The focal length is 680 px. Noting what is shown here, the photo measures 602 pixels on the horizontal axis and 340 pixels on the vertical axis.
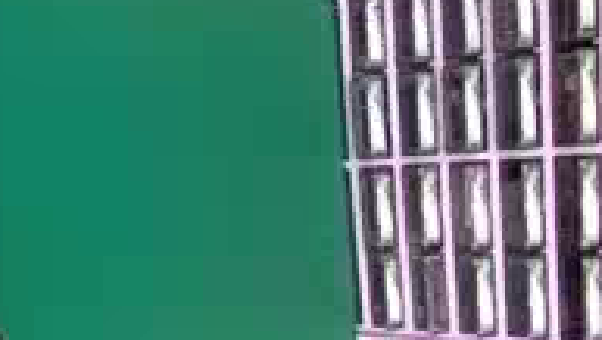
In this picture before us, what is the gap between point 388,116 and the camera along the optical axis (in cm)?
62.5

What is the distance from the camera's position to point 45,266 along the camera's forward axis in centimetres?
33.2

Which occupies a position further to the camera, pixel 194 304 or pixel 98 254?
pixel 194 304

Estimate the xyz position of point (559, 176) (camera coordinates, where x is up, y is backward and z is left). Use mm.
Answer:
(-7, -565, -203)

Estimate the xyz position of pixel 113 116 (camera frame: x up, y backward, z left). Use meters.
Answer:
(0.031, -0.386, 0.109)

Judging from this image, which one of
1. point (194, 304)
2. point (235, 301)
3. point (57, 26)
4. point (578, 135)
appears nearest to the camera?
point (57, 26)

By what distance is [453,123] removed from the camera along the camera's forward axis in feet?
1.967

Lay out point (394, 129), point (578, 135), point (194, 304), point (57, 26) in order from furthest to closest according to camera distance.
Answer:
1. point (394, 129)
2. point (578, 135)
3. point (194, 304)
4. point (57, 26)

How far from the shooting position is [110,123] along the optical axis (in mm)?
383

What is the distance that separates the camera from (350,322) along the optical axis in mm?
649

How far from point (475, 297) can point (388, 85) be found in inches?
7.95

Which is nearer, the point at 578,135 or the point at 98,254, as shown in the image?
the point at 98,254

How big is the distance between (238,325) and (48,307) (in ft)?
0.587

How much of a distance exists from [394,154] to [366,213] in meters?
0.063

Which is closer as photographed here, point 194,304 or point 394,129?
point 194,304

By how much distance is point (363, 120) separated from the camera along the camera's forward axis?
0.637 m

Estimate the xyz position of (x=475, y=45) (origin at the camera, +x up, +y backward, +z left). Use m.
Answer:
(0.100, -0.582, -0.140)

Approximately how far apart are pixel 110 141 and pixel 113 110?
0.019 metres

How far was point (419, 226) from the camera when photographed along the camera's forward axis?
62.4 centimetres

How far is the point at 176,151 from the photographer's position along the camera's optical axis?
0.433 metres

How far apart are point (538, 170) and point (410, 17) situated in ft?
0.553

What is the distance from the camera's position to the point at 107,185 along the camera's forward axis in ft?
1.233

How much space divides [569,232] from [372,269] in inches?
6.82
